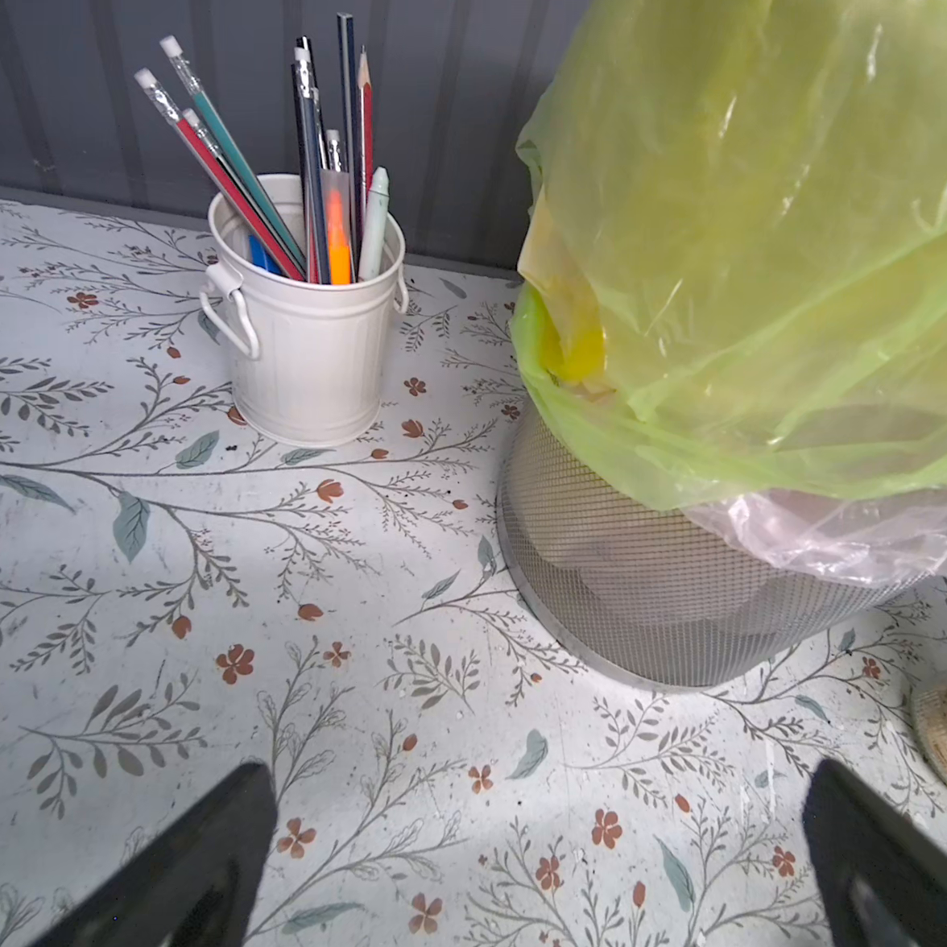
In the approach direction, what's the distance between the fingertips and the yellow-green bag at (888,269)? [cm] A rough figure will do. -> 5 cm
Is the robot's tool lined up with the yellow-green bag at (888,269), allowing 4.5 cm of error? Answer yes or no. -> No
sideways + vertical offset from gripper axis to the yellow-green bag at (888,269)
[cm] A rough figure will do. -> Right 7 cm, up 7 cm
